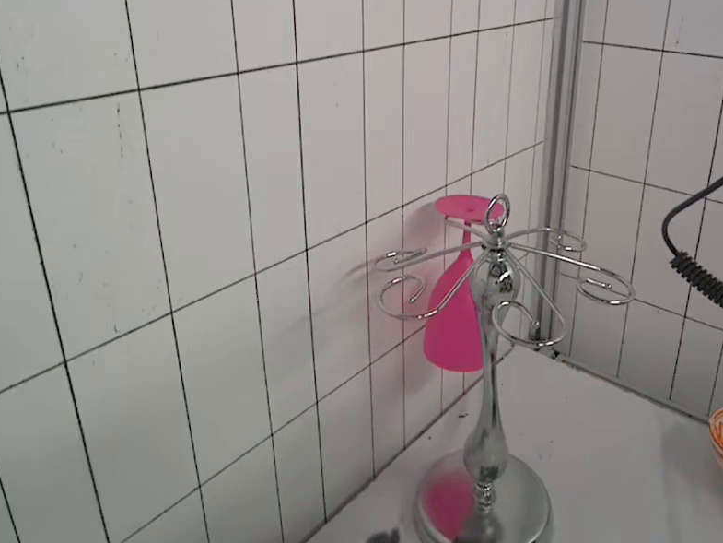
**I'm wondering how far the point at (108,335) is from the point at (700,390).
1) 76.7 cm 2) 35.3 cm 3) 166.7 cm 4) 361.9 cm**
1) 76.7 cm

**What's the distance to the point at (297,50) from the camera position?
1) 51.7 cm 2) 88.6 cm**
1) 51.7 cm

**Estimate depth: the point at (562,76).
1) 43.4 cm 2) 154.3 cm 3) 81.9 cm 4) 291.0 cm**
3) 81.9 cm

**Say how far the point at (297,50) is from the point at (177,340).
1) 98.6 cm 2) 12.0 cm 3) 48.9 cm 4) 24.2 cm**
4) 24.2 cm

